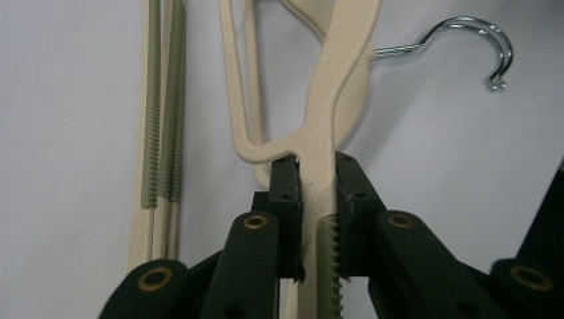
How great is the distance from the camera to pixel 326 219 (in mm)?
84

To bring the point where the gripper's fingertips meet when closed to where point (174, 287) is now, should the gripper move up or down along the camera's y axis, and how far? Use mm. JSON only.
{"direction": "down", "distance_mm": 17}

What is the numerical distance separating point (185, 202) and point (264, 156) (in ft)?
0.215

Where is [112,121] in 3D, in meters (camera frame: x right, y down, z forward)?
(-0.106, -0.024, 0.180)

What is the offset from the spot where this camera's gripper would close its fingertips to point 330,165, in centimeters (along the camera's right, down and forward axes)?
(0.5, -0.6, -2.5)

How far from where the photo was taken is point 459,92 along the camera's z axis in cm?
16.0

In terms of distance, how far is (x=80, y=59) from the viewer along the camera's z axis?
20.5 centimetres

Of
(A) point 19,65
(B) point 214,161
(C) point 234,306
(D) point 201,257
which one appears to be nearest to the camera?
(C) point 234,306

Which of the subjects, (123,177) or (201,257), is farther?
(123,177)

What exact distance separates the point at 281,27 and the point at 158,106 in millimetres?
95

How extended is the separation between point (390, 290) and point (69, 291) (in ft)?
0.512

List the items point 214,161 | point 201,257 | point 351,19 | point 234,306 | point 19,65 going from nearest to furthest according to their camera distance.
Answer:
point 234,306
point 351,19
point 201,257
point 214,161
point 19,65

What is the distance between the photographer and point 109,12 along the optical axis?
0.721 ft

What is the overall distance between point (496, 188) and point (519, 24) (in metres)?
0.107

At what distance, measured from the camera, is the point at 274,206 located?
0.254 ft

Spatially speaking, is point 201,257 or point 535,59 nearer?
point 201,257

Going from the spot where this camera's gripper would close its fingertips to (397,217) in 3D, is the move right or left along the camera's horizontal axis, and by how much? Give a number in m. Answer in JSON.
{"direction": "right", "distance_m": 0.019}

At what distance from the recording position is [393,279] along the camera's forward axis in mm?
63

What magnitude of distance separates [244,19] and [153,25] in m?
0.062

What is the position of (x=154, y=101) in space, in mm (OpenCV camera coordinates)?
(-75, -34, 170)

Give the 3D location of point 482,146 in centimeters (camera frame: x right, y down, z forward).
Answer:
(10.2, -0.7, 14.6)

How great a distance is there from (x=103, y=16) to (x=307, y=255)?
0.241 meters

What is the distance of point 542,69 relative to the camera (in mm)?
159

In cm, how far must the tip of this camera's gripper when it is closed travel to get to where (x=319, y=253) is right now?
3.8

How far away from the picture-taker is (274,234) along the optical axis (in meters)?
0.067

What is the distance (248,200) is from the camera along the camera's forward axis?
0.490 ft

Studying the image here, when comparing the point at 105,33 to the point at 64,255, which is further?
the point at 105,33
